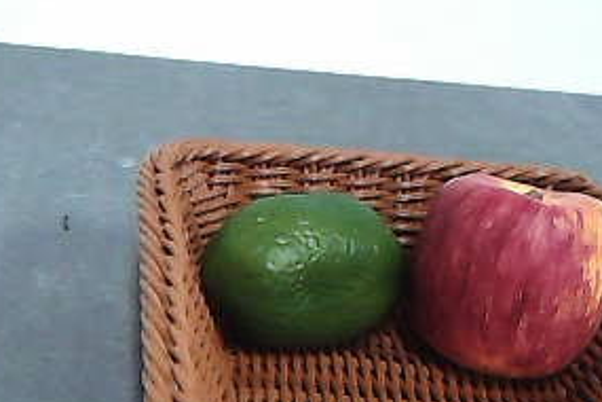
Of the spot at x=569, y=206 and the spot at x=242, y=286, the spot at x=242, y=286 is lower.
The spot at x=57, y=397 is 0.0 in above the table.
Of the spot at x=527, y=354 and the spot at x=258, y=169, the spot at x=527, y=354 is lower.
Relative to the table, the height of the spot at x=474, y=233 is 2.8 in.
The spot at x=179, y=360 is 2.5 in above the table.
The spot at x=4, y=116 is 0.0 in above the table.
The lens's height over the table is 8.2 in.
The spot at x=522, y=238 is 2.9 in above the table.
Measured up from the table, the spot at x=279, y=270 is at 2.0 in.
